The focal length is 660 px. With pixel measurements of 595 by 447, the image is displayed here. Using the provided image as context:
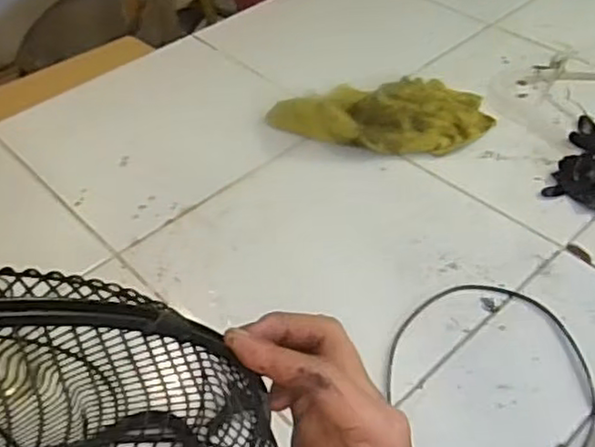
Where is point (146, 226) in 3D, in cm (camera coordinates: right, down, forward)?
(-20.6, 0.4, 91.4)

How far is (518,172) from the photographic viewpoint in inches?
36.61

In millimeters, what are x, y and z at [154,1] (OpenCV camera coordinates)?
(-504, -783, 2367)

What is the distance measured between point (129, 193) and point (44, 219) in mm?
120

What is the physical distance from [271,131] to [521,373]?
54.8cm

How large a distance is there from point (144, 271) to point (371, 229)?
0.298 meters

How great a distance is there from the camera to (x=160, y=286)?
0.821 m

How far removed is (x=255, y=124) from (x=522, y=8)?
2.010ft

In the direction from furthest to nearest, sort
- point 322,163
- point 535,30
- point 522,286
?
point 535,30 → point 322,163 → point 522,286

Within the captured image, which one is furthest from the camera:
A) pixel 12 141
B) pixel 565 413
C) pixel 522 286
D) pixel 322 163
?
pixel 12 141

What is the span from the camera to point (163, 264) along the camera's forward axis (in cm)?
85.7

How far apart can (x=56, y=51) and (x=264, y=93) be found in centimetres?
143.9

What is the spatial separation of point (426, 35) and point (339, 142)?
399 millimetres

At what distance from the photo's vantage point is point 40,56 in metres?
2.338

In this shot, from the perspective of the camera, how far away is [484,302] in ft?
2.529

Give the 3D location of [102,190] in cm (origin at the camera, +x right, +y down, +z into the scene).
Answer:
(-28.2, -4.8, 97.3)

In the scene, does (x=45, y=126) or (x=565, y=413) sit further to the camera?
(x=45, y=126)

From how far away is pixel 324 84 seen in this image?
1203mm

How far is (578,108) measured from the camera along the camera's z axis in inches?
40.86

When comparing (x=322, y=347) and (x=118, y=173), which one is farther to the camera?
(x=118, y=173)

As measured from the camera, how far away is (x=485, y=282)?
31.42 inches

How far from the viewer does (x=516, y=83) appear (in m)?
1.126

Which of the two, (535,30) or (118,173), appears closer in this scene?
(118,173)
